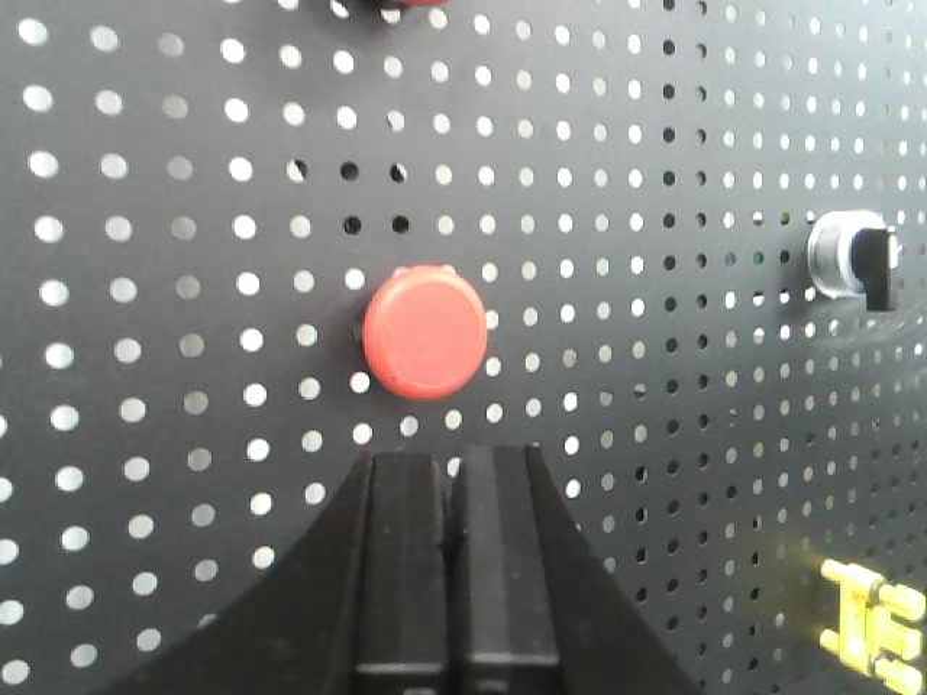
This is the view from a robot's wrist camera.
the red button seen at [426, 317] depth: 21.2cm.
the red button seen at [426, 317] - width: 3.7cm.
